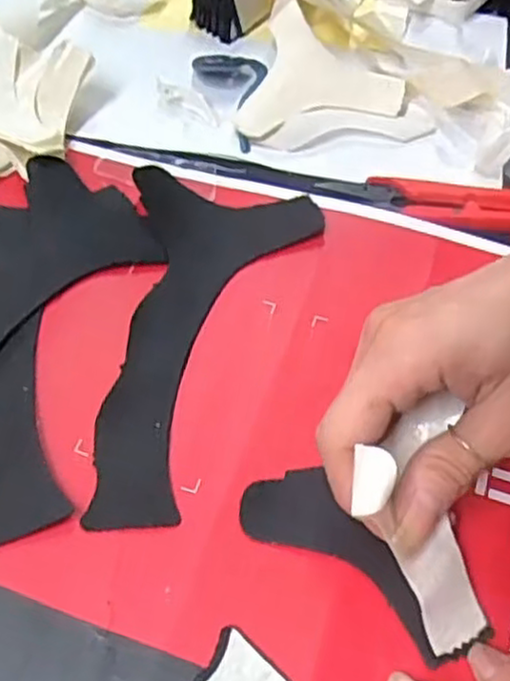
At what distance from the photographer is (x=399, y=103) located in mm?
415

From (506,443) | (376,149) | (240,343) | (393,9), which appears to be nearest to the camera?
(506,443)

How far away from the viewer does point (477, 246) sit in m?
0.358

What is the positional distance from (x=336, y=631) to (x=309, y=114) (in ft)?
0.897

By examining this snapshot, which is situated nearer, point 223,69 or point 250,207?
point 250,207

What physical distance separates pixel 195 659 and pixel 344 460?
8.5 cm

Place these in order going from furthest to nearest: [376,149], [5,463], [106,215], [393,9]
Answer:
[393,9] → [376,149] → [106,215] → [5,463]

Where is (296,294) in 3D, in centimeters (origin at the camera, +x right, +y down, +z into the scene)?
(1.9, -2.1, 34.1)

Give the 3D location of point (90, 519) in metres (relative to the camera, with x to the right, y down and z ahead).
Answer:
(-0.062, 0.068, 0.268)

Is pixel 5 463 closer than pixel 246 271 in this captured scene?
Yes

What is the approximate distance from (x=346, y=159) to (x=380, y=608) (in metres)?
0.239

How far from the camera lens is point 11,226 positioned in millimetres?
352

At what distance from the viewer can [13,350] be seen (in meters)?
0.307

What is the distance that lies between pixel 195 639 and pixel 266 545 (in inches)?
1.69

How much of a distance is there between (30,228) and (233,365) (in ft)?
0.408

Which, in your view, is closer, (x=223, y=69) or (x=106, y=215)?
(x=106, y=215)

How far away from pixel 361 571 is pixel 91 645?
99mm

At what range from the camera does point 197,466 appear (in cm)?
28.3

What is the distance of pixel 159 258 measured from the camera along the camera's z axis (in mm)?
346

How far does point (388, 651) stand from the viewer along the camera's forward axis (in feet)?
0.806

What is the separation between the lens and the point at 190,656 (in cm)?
24.0

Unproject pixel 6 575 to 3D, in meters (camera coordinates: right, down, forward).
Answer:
(-0.090, 0.084, 0.252)

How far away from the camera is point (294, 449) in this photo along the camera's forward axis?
0.947 feet
